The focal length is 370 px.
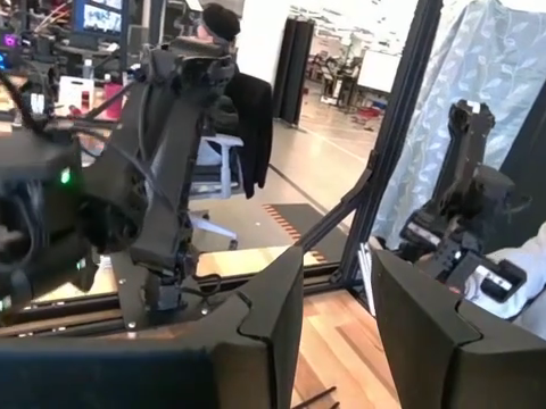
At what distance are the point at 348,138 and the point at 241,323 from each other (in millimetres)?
5824

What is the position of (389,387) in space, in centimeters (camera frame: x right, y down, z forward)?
(17.6, 27.8, 53.8)

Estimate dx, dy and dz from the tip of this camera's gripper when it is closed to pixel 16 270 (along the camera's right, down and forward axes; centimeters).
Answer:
(-20.0, 2.7, 16.6)

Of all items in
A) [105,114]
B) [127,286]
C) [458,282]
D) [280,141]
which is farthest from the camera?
[280,141]

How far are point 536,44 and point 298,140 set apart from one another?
3.61m

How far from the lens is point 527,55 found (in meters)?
1.90

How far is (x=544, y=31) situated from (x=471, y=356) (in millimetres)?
2463

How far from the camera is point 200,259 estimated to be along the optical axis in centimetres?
76.0

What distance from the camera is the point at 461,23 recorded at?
7.152 ft

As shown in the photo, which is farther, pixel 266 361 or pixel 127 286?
pixel 127 286

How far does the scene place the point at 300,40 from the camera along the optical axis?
5.19 m

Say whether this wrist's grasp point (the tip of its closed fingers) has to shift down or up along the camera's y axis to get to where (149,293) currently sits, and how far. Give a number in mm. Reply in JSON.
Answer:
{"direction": "down", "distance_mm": 118}

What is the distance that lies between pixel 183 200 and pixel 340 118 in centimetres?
556.6

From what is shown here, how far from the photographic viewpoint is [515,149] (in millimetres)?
1933

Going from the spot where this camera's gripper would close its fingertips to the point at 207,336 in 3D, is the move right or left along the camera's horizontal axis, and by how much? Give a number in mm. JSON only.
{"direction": "left", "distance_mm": 30}

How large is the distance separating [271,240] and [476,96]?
5.461ft

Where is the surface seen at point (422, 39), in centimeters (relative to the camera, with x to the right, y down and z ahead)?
(23.8, -26.4, 56.6)

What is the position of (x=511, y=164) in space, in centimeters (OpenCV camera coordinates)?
(133.4, -22.7, 194.1)

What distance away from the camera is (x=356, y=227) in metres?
0.71

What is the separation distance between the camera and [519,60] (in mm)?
1928

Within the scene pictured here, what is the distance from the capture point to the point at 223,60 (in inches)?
18.33

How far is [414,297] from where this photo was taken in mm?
71

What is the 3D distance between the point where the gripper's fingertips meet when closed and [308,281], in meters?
0.65

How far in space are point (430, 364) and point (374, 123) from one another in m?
6.04

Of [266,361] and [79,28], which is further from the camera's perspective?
[79,28]

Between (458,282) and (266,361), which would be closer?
(266,361)

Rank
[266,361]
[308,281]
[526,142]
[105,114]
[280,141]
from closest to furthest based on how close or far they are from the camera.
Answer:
1. [266,361]
2. [308,281]
3. [105,114]
4. [526,142]
5. [280,141]
